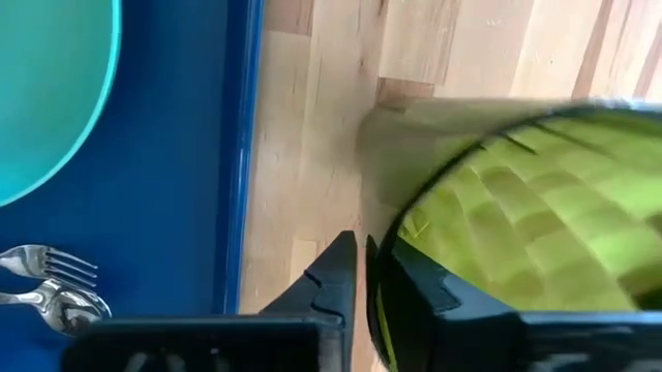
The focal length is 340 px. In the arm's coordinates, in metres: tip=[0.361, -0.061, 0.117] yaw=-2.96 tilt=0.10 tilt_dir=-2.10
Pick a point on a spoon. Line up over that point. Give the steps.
Spoon: pixel (72, 308)
Going straight down, the gripper lands at: (339, 162)
Gap right in the image ≈ -0.191 m
Gap up in the image ≈ -0.100 m
Image right, in the arm's axes = (cos(yaw), sin(yaw)) = (cos(-2.96), sin(-2.96)) = (-0.984, -0.181)
Image up, in the arm's axes = (-sin(yaw), cos(yaw)) = (0.181, -0.984)
Move = gap right × image right + gap up × image up = -0.191 × (-0.984, -0.181) + (-0.100) × (0.181, -0.984) = (0.170, 0.133) m
Goal = tip + move = (0.361, -0.061) + (0.170, 0.133) = (0.531, 0.072) m
Distance to move = √(0.170² + 0.133²) = 0.216 m
Lined up to begin with (within 0.02 m)? 0.216 ≥ 0.02, so no
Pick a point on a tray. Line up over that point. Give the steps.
Tray: pixel (139, 208)
Going straight down, the gripper lands at: (339, 162)
Gap right in the image ≈ -0.137 m
Gap up in the image ≈ -0.029 m
Image right, in the arm's axes = (cos(yaw), sin(yaw)) = (cos(-2.96), sin(-2.96)) = (-0.984, -0.181)
Image up, in the arm's axes = (-sin(yaw), cos(yaw)) = (0.181, -0.984)
Move = gap right × image right + gap up × image up = -0.137 × (-0.984, -0.181) + (-0.029) × (0.181, -0.984) = (0.130, 0.053) m
Goal = tip + move = (0.361, -0.061) + (0.130, 0.053) = (0.491, -0.008) m
Distance to move = √(0.130² + 0.053²) = 0.140 m
Lined up to begin with (within 0.02 m)? 0.140 ≥ 0.02, so no
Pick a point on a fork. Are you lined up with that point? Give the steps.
Fork: pixel (33, 259)
Going straight down, the gripper lands at: (339, 162)
Gap right in the image ≈ -0.212 m
Gap up in the image ≈ -0.064 m
Image right, in the arm's axes = (cos(yaw), sin(yaw)) = (cos(-2.96), sin(-2.96)) = (-0.984, -0.181)
Image up, in the arm's axes = (-sin(yaw), cos(yaw)) = (0.181, -0.984)
Move = gap right × image right + gap up × image up = -0.212 × (-0.984, -0.181) + (-0.064) × (0.181, -0.984) = (0.197, 0.101) m
Goal = tip + move = (0.361, -0.061) + (0.197, 0.101) = (0.558, 0.040) m
Distance to move = √(0.197² + 0.101²) = 0.221 m
Lined up (within 0.02 m)? 0.221 ≥ 0.02, so no
